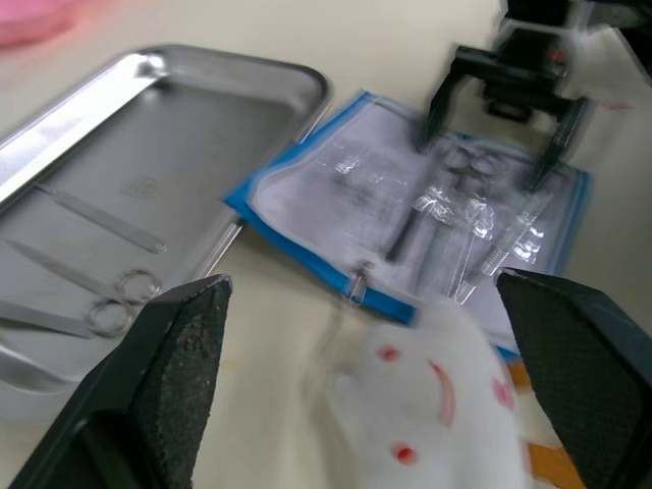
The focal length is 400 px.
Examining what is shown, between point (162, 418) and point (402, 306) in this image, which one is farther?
point (402, 306)

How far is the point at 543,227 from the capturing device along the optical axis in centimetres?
22.9

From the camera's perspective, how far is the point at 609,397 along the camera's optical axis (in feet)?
0.209

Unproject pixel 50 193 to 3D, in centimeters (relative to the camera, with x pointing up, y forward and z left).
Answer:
(3.5, 27.6, 19.1)

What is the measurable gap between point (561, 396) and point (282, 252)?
0.548 feet

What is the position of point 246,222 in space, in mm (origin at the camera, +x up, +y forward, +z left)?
(13, 241, 48)

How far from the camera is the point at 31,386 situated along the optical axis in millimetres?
181

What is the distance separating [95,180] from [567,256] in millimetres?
305

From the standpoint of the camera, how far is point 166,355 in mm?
65

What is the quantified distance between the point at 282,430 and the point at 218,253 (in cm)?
10.4

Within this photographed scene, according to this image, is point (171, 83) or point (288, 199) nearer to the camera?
point (288, 199)

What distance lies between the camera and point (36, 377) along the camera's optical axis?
0.605ft

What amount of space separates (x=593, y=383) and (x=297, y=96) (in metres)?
0.299

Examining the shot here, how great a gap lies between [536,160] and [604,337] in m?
0.231

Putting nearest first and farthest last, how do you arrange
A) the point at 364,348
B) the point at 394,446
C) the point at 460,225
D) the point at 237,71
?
the point at 394,446 < the point at 364,348 < the point at 460,225 < the point at 237,71

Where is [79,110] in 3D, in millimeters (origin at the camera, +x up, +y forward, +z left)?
(108, 324, 200)

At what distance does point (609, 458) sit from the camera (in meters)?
0.064

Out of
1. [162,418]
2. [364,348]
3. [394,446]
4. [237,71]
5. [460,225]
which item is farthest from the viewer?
[237,71]

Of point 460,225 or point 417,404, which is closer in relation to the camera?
point 417,404

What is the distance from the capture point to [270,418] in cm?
17.1

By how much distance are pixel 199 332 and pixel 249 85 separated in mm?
306

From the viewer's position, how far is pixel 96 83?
1.094ft

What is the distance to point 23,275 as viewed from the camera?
0.755ft
